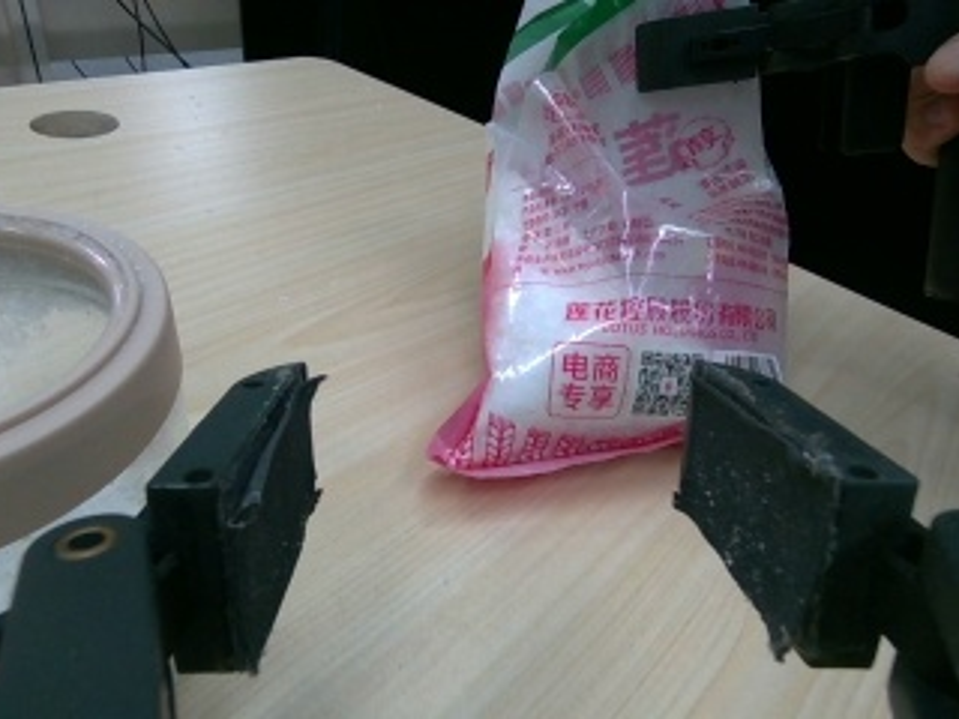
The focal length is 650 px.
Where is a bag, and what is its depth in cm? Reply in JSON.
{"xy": [630, 271], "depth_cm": 23.1}
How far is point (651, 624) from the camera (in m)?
0.184
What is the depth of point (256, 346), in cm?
25.6
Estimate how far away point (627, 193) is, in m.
0.238
